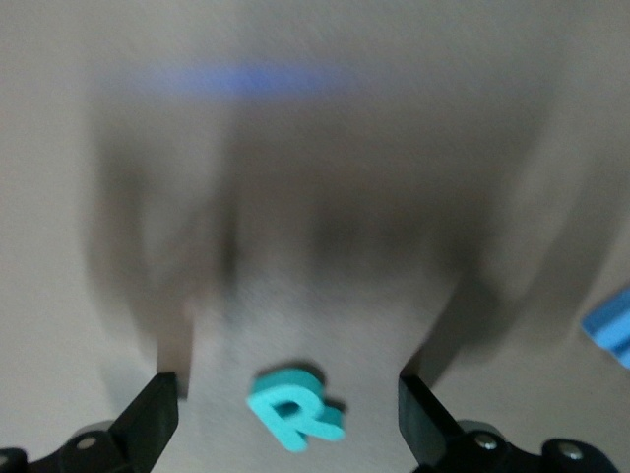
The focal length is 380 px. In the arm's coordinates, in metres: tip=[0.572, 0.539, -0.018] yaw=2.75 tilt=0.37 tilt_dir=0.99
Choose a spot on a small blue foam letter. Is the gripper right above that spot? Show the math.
Small blue foam letter: pixel (285, 398)
Spot straight below the gripper: (291, 376)
Offset right in the picture ≈ 0.002 m
Offset up in the picture ≈ 0.021 m, ignoring height (the point only appears below the landing spot because of the viewpoint)
Picture right, in the arm's axes = (cos(yaw), sin(yaw)) = (cos(2.75), sin(2.75)) = (-0.924, 0.382)
Picture up, in the arm's axes = (-sin(yaw), cos(yaw)) = (-0.382, -0.924)
Move = offset right × picture right + offset up × picture up = 0.002 × (-0.924, 0.382) + 0.021 × (-0.382, -0.924) = (-0.010, -0.019) m
New position = tip + move = (0.572, 0.539) + (-0.010, -0.019) = (0.562, 0.520) m
Distance to move = √((-0.010)² + (-0.019)²) = 0.021 m
Lined up (within 0.02 m)? 0.021 ≥ 0.02, so no
